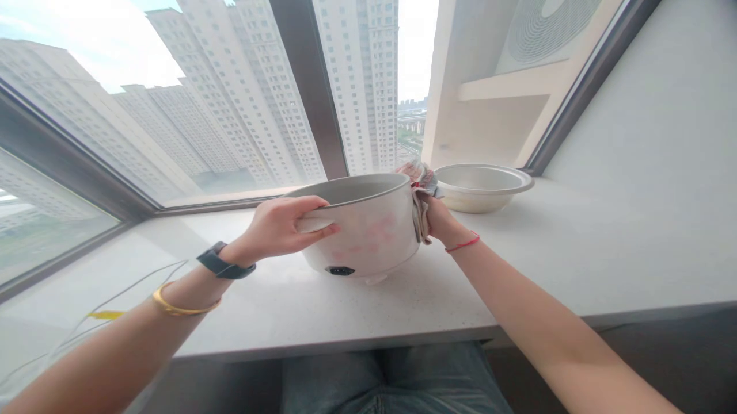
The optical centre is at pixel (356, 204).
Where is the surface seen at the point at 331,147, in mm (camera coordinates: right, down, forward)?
(-73, -220, 516)

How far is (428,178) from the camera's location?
1.055ft

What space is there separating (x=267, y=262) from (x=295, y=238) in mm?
301

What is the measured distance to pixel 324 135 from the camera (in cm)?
49.6

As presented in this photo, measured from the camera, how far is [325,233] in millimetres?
210

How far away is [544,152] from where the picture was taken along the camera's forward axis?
0.591m

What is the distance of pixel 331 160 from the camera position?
21.28 inches

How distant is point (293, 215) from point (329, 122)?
42.0cm

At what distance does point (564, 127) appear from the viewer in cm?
52.5

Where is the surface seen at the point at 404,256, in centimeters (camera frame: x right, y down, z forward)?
(7.4, 10.7, 27.6)

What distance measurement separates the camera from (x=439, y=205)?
0.952 ft

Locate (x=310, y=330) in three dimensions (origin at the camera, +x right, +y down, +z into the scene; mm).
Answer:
(-73, 263, 279)

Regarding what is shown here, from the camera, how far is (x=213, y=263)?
0.180 metres

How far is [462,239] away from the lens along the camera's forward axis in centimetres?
27.1
